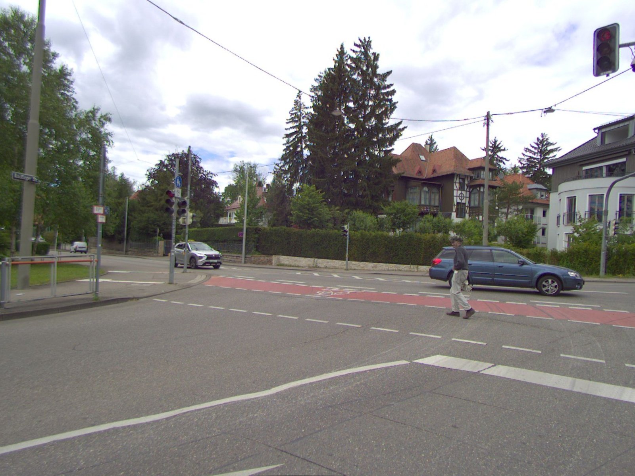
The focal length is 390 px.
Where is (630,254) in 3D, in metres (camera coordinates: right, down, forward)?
(19.13, 1.00, 24.79)

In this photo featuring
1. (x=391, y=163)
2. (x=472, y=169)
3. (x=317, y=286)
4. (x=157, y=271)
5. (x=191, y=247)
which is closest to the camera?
(x=317, y=286)

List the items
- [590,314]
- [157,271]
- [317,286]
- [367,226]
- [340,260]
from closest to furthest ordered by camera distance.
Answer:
[590,314] → [317,286] → [157,271] → [340,260] → [367,226]

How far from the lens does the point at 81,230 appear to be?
21224 millimetres

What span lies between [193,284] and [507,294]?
9389 millimetres

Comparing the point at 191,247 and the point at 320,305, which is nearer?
the point at 320,305

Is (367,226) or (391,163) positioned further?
(391,163)

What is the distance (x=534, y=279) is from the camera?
13.0 meters

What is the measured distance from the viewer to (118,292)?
31.9 feet

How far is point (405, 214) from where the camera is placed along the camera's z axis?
37.5m

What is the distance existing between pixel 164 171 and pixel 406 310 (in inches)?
2192

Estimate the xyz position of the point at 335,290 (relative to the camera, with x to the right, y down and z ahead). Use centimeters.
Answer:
(53, 148, 1152)

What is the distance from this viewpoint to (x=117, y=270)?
15.4 metres

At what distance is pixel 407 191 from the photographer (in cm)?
5549

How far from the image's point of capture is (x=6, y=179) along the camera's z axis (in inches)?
632

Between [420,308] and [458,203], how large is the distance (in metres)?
48.0

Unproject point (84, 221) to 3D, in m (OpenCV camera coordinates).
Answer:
(-11.45, -0.80, 18.72)

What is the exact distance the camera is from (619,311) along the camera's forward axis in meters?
8.77

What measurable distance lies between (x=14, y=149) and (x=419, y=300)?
66.1 feet

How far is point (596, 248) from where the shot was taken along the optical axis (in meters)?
25.3

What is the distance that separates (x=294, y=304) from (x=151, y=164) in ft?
254

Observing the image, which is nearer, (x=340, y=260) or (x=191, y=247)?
(x=191, y=247)

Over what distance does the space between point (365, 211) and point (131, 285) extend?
94.1 ft
